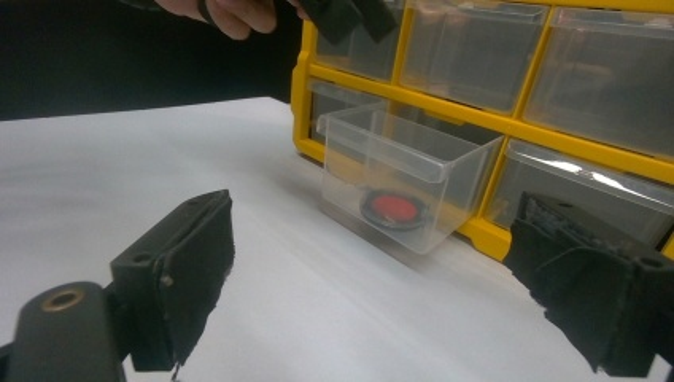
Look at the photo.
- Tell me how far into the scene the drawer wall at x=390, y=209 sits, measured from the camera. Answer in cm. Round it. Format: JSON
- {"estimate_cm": 27}
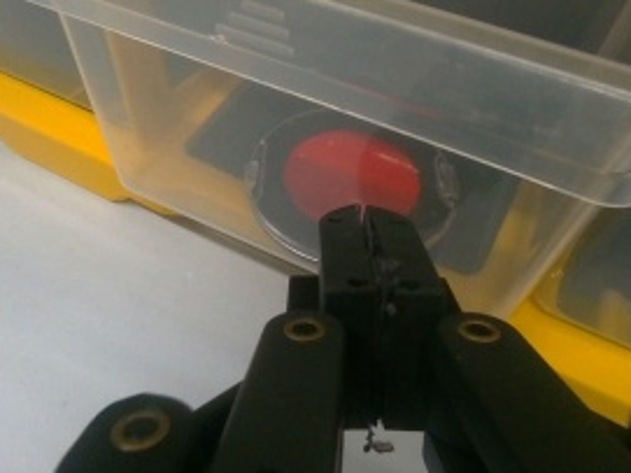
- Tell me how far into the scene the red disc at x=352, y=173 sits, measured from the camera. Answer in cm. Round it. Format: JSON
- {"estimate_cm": 11}
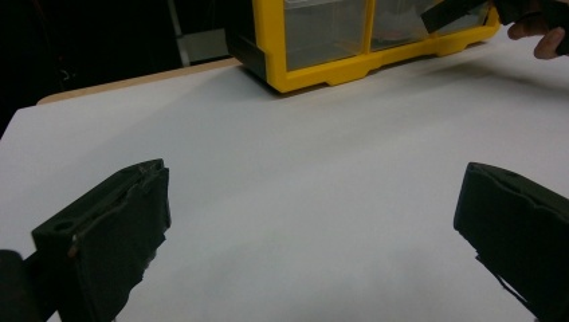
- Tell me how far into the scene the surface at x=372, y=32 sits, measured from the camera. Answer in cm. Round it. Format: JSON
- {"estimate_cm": 35}
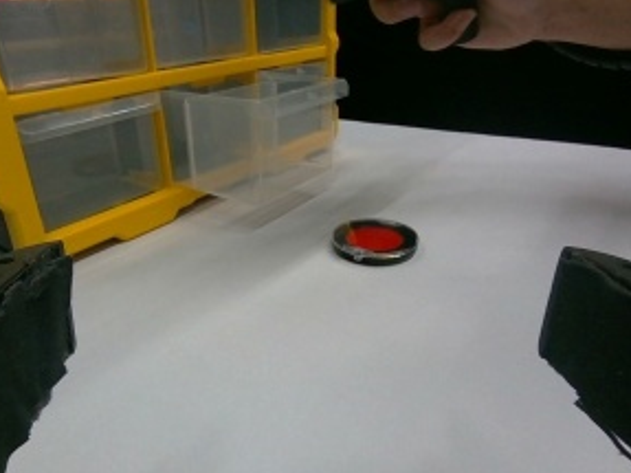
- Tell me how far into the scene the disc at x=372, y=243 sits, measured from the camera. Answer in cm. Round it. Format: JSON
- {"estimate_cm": 34}
